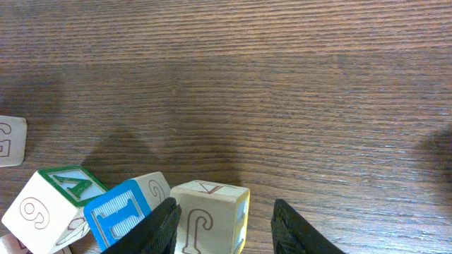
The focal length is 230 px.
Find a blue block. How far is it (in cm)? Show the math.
Pixel: (116, 211)
Endpoints: (91, 229), (144, 197)
Span in the image = √((144 - 91)² + (229 - 197)²) = 62 px
True span ≈ 2.8 cm
Depth = focal length × true span / span in the image = 230 × 2.8 / 62 = 10.4 cm
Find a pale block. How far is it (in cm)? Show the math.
Pixel: (13, 124)
Endpoints: (13, 117), (13, 165)
Span in the image = 165 - 117 = 48 px
True span ≈ 2.9 cm
Depth = focal length × true span / span in the image = 230 × 2.9 / 48 = 13.9 cm
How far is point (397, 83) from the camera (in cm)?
12.3
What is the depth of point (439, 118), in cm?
11.9
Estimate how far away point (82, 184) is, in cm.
12.3
